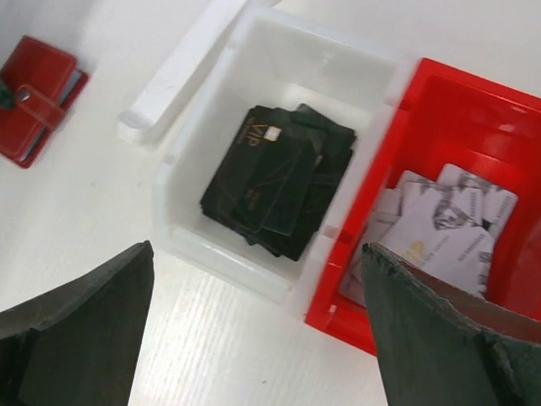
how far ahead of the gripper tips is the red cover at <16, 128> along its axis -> 197 millimeters.
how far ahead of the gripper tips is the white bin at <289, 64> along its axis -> 205 millimeters.
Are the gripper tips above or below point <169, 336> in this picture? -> Above.
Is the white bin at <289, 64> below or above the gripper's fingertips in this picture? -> Above.
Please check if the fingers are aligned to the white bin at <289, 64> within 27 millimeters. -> No.
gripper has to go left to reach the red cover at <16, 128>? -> Yes.
